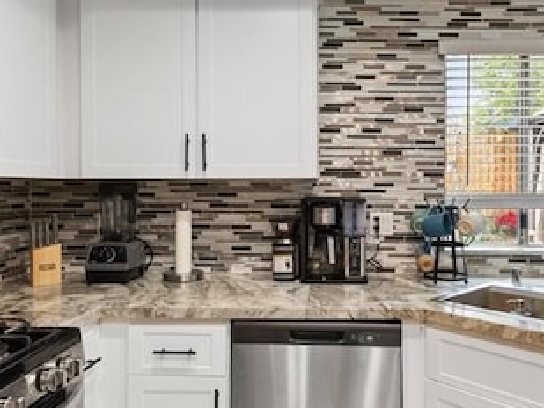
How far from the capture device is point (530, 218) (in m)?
2.50

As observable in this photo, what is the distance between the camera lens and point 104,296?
2121mm

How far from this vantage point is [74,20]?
91.8 inches

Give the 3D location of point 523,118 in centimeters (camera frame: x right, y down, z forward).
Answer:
(114, -39, 248)

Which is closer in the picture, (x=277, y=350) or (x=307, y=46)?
(x=277, y=350)

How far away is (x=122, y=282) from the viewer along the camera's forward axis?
7.76 ft

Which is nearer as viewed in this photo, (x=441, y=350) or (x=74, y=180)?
(x=441, y=350)

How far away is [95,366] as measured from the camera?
1934 mm

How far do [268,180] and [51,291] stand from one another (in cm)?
94

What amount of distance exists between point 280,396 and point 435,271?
2.75 ft

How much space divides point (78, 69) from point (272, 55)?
2.52 ft

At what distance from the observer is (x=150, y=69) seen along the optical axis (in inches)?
91.0

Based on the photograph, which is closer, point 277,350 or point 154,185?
point 277,350

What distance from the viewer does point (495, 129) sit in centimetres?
250

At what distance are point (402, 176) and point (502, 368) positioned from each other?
1082 mm

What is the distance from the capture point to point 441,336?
5.97ft

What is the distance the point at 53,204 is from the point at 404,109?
1.63 m

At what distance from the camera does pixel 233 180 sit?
2471 mm

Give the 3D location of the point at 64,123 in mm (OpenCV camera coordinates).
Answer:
(-814, -319, 2357)

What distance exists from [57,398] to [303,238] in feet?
3.59

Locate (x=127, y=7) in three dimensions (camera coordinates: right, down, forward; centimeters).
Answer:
(-56, -77, 231)
